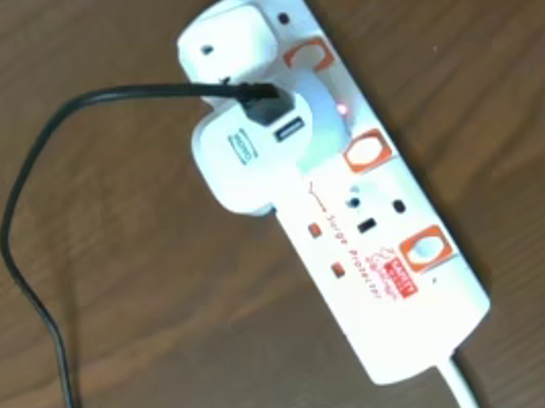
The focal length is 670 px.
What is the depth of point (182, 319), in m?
0.370
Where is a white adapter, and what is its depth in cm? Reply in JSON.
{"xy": [315, 166], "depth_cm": 29.6}
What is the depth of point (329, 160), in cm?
31.6
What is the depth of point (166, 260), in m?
0.373
